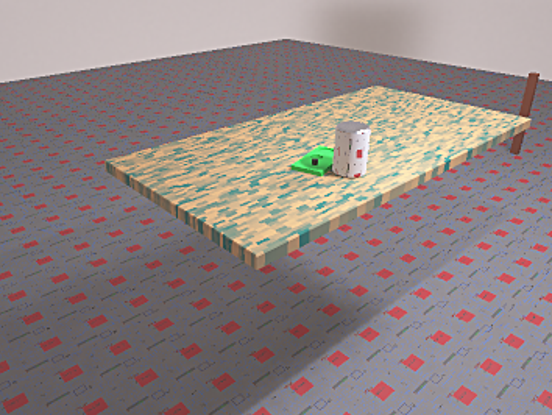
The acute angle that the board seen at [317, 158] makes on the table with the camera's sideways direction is 60 degrees.
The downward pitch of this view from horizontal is 28 degrees.
